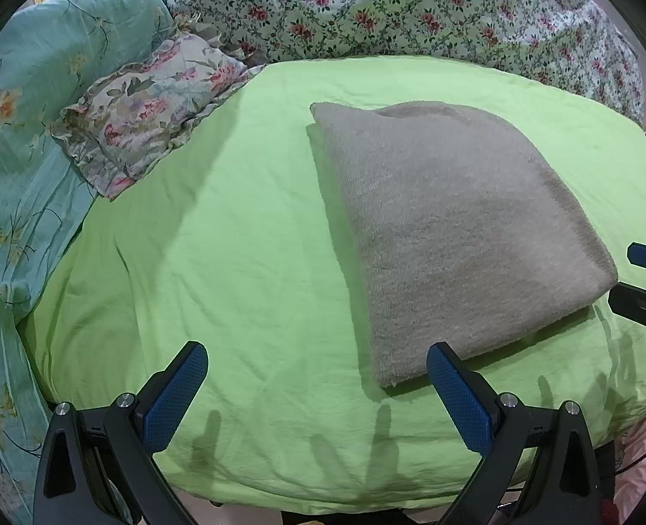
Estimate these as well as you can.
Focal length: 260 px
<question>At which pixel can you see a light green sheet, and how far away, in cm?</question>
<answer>[220, 245], 24.7 cm</answer>
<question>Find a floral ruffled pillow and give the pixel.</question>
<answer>[147, 107]</answer>
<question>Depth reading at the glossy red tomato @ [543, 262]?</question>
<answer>Can't see any glossy red tomato</answer>
